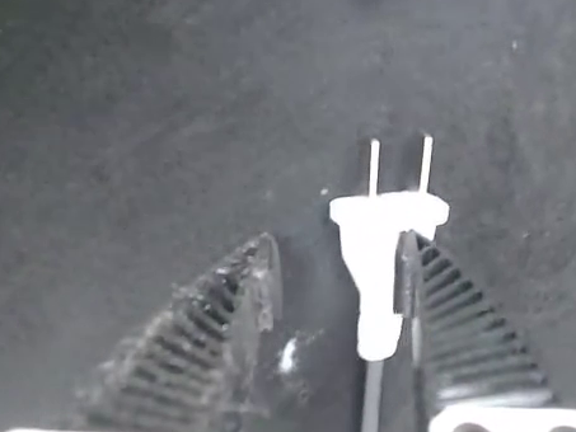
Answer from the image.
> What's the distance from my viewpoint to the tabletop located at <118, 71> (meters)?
0.109 meters.
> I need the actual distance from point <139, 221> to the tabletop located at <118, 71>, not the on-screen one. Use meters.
0.029 meters.
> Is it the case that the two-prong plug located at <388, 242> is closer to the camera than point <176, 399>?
No.
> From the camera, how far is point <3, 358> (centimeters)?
12.2 centimeters.
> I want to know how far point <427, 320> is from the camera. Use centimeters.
9.8 centimeters.
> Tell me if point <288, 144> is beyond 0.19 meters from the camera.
No.
